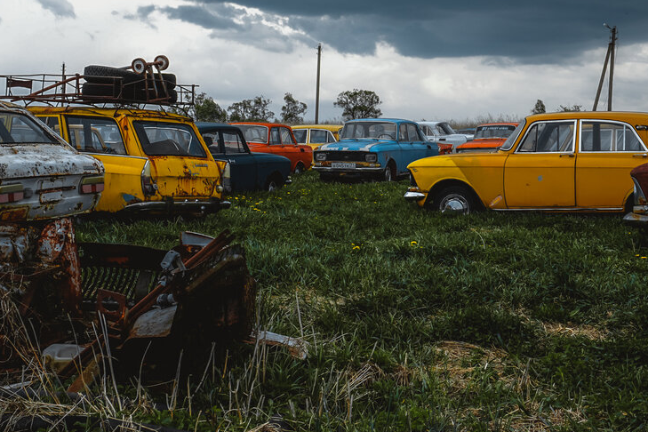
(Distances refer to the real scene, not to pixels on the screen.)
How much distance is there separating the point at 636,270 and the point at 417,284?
6.86 feet

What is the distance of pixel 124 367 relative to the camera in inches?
133

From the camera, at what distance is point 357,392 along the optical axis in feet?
11.8

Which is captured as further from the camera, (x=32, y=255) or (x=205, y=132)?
(x=205, y=132)

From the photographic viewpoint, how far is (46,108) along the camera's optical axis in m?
8.50

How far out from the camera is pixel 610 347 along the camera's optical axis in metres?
4.35

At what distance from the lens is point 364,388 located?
3.68 metres

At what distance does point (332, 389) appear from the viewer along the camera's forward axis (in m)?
3.56

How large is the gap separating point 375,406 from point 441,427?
78 centimetres

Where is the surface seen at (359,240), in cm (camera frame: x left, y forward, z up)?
(-41, 802, -28)

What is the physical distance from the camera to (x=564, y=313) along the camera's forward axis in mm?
5169

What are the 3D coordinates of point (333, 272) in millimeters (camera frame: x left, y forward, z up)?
(-87, 6101, -487)

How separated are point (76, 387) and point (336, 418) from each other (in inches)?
47.8

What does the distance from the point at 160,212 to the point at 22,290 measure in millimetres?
4604

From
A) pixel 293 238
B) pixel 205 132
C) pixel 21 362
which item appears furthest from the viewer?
pixel 205 132

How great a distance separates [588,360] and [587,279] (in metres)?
1.73

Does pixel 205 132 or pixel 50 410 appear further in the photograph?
pixel 205 132

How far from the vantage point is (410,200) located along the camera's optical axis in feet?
36.4

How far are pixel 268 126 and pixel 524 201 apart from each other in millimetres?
9179

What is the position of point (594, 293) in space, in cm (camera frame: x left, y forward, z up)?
(-212, 548, -61)

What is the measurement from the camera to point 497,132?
67.9 feet

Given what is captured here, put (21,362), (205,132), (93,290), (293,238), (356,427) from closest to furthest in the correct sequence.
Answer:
(356,427)
(21,362)
(93,290)
(293,238)
(205,132)

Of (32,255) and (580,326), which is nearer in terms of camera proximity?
(32,255)
